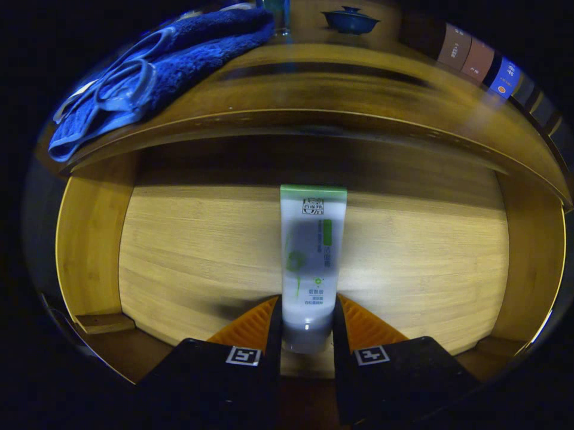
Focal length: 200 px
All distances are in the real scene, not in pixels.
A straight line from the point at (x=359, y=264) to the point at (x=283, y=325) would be 73 millimetres long.
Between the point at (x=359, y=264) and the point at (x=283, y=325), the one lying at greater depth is the point at (x=359, y=264).
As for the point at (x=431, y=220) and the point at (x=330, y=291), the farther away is the point at (x=431, y=220).
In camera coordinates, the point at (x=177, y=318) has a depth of 149 millimetres.
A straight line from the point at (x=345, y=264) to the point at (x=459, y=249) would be 111 millimetres long.
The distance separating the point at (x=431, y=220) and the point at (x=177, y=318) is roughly 259 millimetres.
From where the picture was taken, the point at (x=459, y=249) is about 121 millimetres away.
